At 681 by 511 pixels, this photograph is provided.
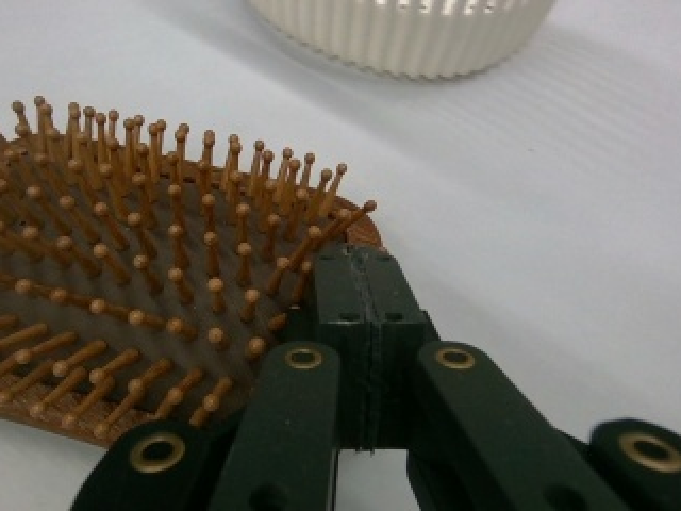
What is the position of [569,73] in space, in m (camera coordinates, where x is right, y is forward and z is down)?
(0.098, 0.206, -0.079)

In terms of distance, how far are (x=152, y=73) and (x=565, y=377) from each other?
0.595 ft

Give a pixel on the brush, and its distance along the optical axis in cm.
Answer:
(75, 299), 9.1 cm

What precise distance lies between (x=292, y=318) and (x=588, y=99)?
0.562 feet

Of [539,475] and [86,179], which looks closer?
[539,475]

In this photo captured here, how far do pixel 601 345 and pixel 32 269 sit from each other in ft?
0.497

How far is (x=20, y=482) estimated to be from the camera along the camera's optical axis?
10.4 centimetres

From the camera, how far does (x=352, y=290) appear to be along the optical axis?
0.086m

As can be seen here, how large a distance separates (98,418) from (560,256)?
0.140 metres

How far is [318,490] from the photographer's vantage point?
4.6cm

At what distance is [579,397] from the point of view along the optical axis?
5.15 inches

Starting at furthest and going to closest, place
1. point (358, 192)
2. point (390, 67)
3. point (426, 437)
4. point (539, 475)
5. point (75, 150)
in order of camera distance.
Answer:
1. point (390, 67)
2. point (358, 192)
3. point (75, 150)
4. point (426, 437)
5. point (539, 475)

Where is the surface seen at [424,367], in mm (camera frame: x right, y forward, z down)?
(12, 69, 16)

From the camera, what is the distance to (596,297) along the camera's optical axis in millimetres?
148

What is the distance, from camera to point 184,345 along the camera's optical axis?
92 millimetres

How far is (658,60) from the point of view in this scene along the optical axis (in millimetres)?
217

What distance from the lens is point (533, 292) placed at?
0.481ft

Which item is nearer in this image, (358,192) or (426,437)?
(426,437)
